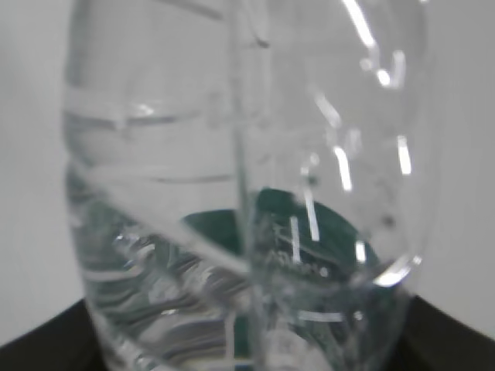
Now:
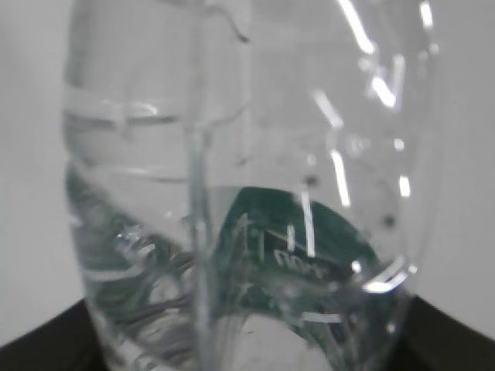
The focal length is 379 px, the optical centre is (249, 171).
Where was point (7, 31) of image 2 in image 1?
[16, 49]
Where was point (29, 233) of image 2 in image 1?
[51, 245]
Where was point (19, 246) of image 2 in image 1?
[43, 259]
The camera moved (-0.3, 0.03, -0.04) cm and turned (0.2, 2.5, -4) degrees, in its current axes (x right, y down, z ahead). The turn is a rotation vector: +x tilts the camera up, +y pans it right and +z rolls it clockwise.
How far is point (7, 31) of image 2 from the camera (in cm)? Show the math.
In image 1: (16, 49)
Lens distortion: small
Without the rotation = (16, 49) rotated by (-0.2, -2.5, 4) degrees = (2, 30)
Shift in x = 2 - 7 = -5 px, too small to triangulate
Depth ≈ 30.9 cm
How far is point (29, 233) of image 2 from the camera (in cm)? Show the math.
In image 1: (51, 245)
Lens distortion: small
Without the rotation = (51, 245) rotated by (-0.2, -2.5, 4) degrees = (24, 233)
Shift in x = 24 - 29 = -5 px, too small to triangulate
Depth ≈ 31.9 cm
